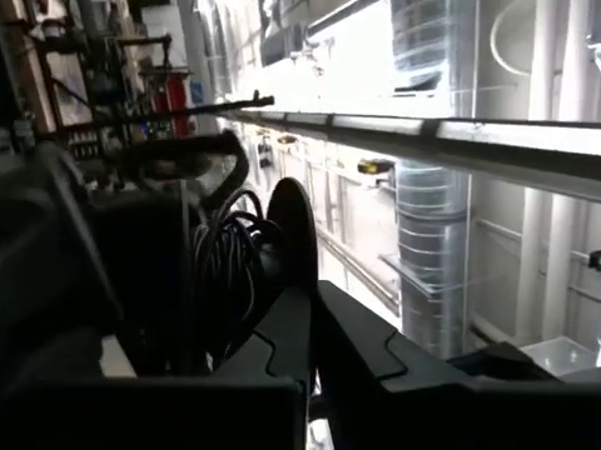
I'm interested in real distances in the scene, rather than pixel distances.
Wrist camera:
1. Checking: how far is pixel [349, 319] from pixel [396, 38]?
2.79m
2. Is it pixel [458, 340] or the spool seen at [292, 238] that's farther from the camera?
Pixel [458, 340]
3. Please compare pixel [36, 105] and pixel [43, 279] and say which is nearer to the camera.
Pixel [43, 279]
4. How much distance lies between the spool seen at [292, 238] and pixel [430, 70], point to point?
2.63m
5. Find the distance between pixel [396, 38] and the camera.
2.55m
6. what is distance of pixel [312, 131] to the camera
3.41m
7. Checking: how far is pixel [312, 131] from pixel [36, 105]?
2.17m
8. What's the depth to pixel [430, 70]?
2.46m
